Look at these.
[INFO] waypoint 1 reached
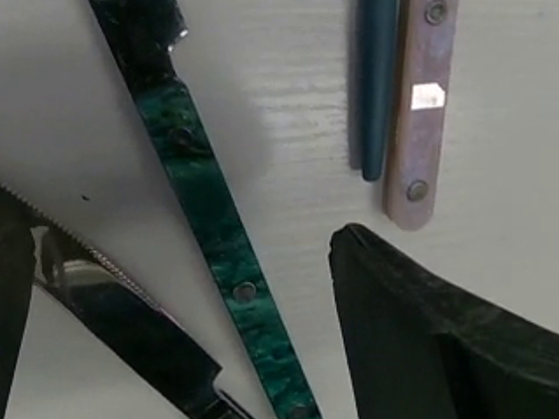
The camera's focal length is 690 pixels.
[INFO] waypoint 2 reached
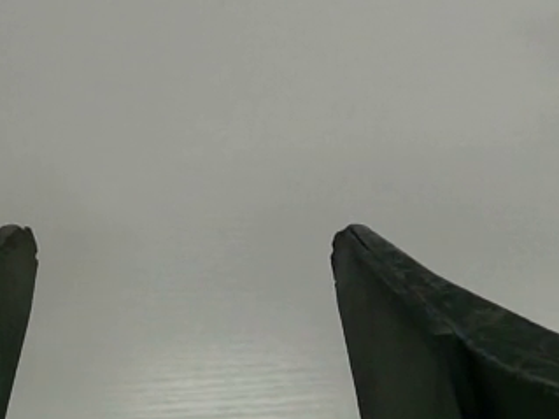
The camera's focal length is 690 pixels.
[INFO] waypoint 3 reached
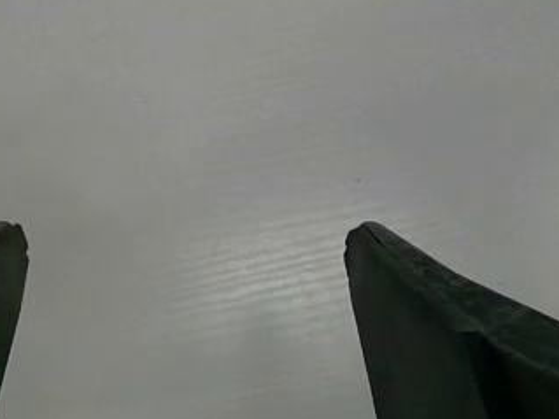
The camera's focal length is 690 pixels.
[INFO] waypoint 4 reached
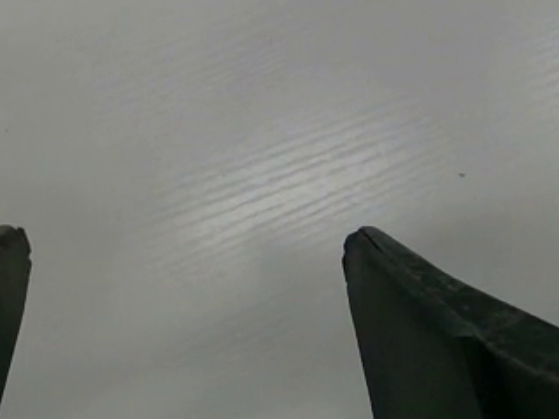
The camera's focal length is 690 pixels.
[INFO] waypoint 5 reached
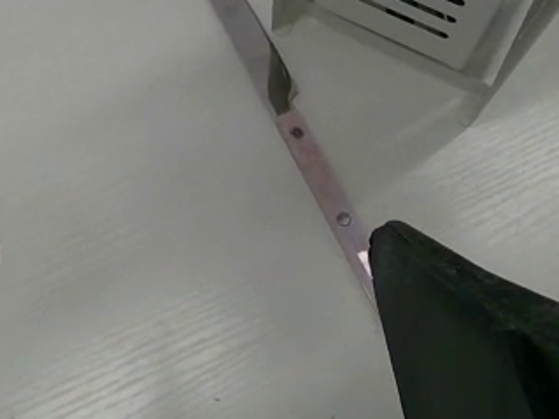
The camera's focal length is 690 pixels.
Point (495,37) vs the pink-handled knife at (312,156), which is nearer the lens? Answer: point (495,37)
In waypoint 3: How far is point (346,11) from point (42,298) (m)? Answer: 0.18 metres
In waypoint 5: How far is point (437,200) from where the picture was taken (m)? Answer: 0.33 metres
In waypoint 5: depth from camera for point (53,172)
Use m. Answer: 0.32 metres
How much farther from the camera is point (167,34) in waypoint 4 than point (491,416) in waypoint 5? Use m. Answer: 0.18 metres
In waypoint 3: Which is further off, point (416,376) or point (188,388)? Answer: point (188,388)
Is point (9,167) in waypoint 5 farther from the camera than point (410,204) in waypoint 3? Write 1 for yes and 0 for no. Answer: 1
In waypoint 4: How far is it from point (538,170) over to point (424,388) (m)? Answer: 0.17 metres
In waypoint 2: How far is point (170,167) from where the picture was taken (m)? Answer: 0.39 metres
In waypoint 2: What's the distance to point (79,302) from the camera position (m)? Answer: 0.36 metres
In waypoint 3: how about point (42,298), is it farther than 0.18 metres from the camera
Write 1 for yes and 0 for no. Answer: 1
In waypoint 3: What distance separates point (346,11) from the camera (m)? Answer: 0.29 metres
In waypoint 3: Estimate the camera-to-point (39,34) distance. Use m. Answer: 0.31 metres
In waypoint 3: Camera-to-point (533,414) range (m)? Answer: 0.07 metres
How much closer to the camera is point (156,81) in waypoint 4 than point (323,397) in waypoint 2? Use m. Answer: 0.07 metres
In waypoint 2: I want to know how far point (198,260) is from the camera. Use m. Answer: 0.37 metres
